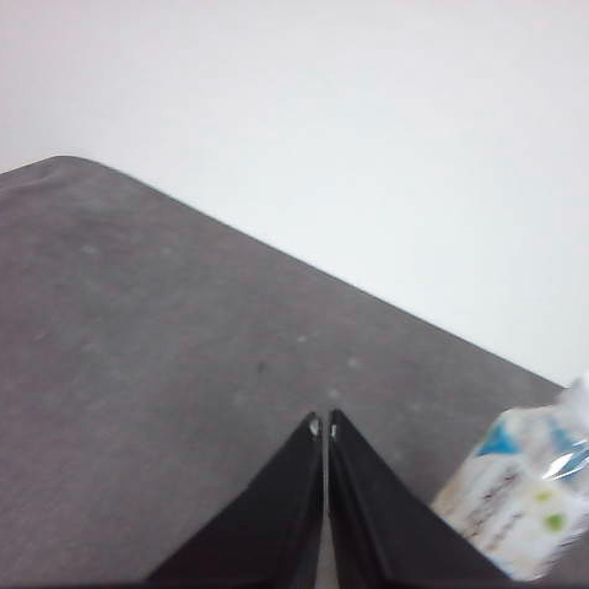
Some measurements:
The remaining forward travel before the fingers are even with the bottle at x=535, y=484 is 10.9 centimetres.
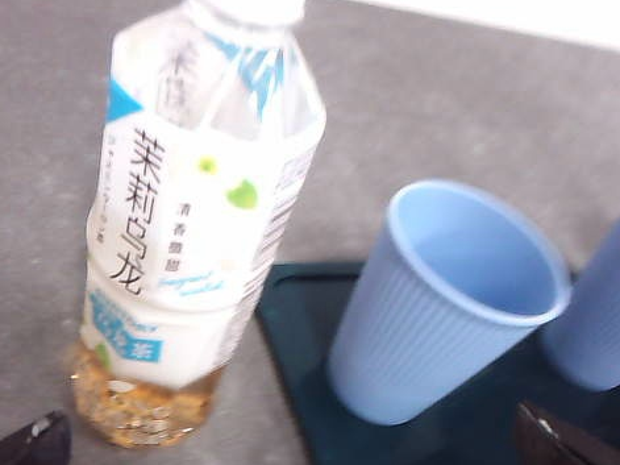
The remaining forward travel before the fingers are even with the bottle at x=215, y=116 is 5.2 centimetres.
